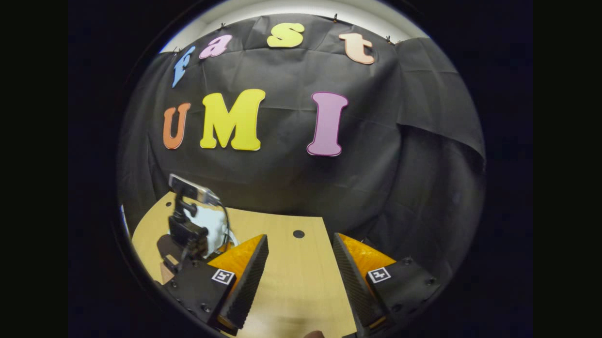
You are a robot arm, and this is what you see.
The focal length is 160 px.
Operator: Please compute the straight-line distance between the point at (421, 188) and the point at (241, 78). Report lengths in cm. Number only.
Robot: 106.2
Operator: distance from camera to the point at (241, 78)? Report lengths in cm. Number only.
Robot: 59.2
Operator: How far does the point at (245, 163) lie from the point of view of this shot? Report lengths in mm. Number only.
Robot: 698
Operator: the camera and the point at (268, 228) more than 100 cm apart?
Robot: No.
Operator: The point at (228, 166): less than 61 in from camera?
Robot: Yes.
